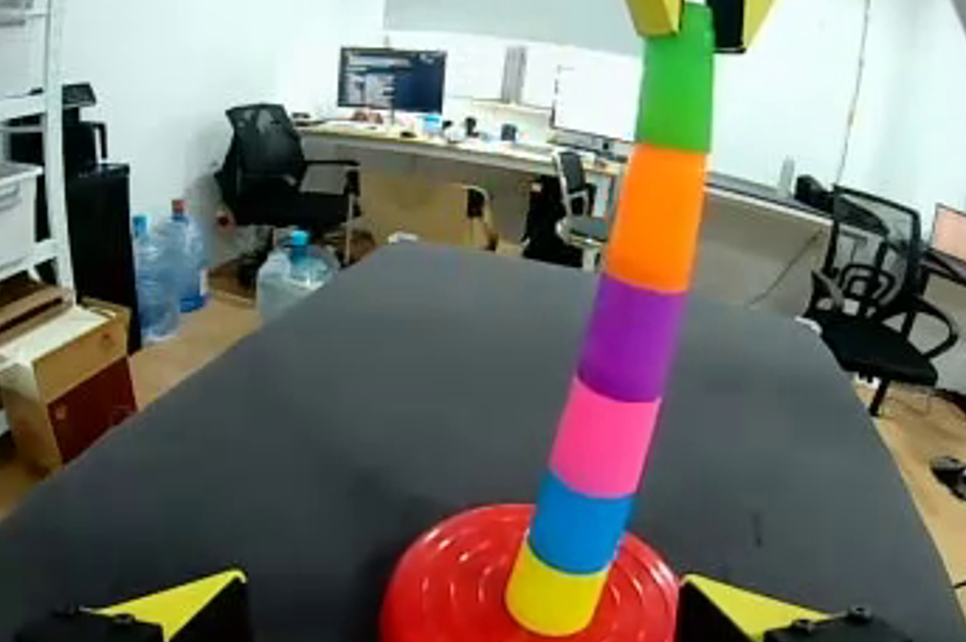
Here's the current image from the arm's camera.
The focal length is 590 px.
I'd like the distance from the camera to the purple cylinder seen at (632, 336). About 0.220m from the camera.
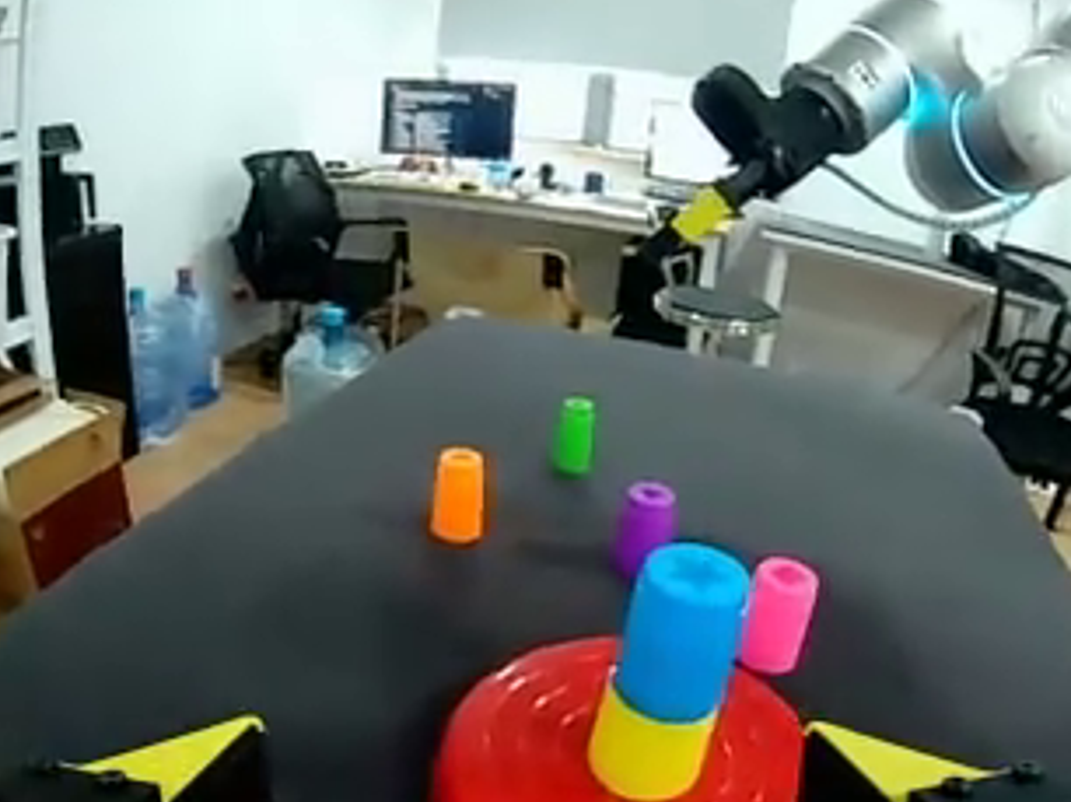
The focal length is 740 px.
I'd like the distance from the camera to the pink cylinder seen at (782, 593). About 0.376m from the camera.
